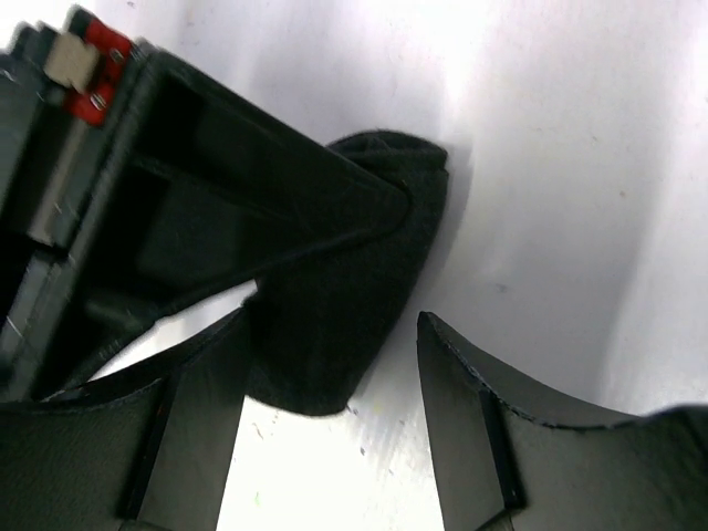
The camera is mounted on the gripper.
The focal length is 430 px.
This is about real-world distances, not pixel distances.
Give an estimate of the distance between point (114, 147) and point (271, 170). 0.038m.
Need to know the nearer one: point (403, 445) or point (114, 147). Point (114, 147).
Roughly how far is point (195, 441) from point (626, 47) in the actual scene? 0.160m.
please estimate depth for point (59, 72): 0.083m.
